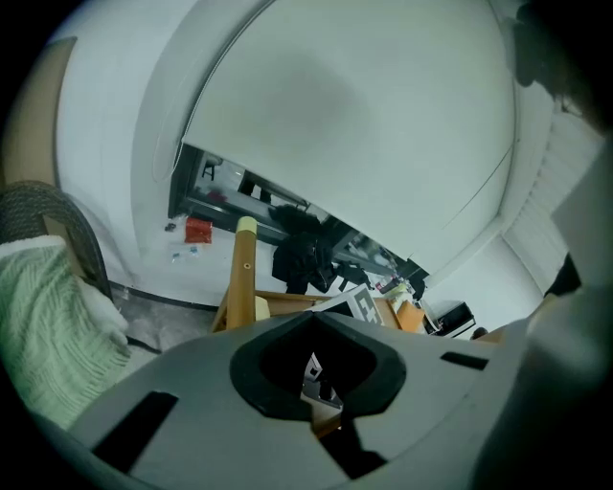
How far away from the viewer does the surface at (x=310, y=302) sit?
approximately 340 mm
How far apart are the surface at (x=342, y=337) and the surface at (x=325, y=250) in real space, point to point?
approximately 759 mm
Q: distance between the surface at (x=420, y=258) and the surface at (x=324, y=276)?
approximately 1245 mm
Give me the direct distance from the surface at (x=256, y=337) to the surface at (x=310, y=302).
approximately 294 mm
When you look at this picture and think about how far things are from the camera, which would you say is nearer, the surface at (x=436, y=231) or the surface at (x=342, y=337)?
the surface at (x=342, y=337)
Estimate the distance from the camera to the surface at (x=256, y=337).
approximately 65 mm
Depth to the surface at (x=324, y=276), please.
approximately 846 mm
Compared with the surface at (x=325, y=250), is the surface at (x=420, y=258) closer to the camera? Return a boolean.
false
